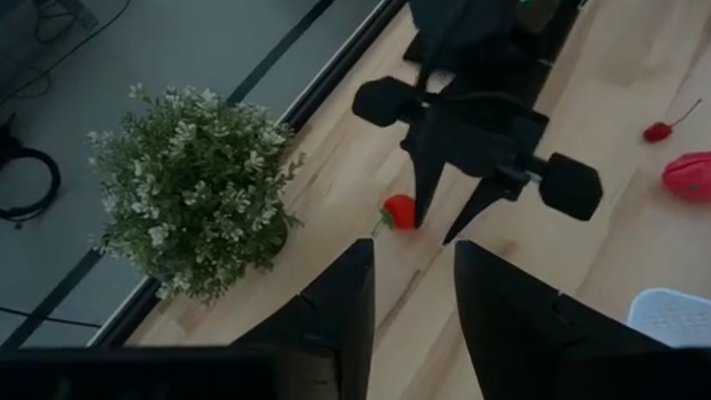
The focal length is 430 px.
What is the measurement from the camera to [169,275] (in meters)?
0.37

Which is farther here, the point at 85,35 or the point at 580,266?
the point at 85,35

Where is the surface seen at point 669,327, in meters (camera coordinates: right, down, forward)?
(0.264, 0.107, 0.349)

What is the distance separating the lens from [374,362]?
0.43 meters

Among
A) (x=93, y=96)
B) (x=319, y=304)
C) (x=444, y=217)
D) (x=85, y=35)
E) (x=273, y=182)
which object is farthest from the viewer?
(x=85, y=35)

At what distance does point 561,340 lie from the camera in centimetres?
5.9

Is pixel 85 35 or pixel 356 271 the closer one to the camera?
pixel 356 271

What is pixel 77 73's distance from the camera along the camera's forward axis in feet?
7.27

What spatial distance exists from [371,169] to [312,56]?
1.48 meters

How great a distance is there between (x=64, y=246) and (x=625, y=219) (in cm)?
190.4

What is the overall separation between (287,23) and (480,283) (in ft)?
7.06

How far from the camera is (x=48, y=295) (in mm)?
1617

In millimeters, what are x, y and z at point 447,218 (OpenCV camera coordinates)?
(103, 21, 476)

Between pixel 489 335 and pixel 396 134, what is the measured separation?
47.6 centimetres

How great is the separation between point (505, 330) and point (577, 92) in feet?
1.71

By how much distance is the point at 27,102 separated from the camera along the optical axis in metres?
2.19

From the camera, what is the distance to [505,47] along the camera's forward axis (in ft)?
0.86

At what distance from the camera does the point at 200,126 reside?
34.8 centimetres

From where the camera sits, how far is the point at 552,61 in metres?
0.27

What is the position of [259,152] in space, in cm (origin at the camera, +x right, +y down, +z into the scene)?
(-8.0, -4.0, 36.5)

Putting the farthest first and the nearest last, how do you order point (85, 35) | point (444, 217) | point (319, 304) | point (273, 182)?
point (85, 35) > point (444, 217) > point (273, 182) > point (319, 304)

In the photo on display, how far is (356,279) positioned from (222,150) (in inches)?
11.82

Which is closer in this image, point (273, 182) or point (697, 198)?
point (273, 182)
